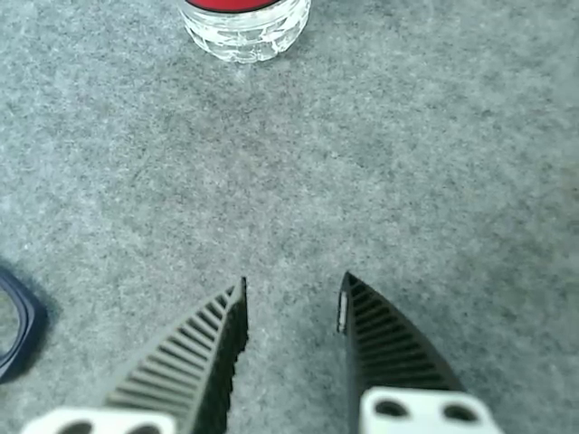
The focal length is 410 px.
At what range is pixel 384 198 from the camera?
0.163 m

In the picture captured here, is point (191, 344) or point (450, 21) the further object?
point (450, 21)

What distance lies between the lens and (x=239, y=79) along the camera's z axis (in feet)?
0.600

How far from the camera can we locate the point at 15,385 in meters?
0.152

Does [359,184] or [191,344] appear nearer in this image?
[191,344]

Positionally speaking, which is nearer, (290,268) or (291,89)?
(290,268)

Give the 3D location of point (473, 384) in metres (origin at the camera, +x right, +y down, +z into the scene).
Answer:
(0.065, 0.058, 0.143)

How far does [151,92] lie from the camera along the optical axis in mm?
184

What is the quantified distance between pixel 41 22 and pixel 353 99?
15.6 cm

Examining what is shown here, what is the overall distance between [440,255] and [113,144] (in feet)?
0.469

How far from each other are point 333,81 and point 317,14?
0.037 m

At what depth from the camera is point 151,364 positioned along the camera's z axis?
0.287 feet

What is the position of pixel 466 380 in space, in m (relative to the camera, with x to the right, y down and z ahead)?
(0.063, 0.057, 0.143)

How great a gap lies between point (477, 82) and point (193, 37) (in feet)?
0.412

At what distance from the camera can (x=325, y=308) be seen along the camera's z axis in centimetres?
15.3

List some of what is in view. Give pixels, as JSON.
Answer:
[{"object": "clear jar", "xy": [245, 23]}]

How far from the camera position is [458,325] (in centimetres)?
14.8

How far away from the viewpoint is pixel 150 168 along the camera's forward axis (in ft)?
0.569
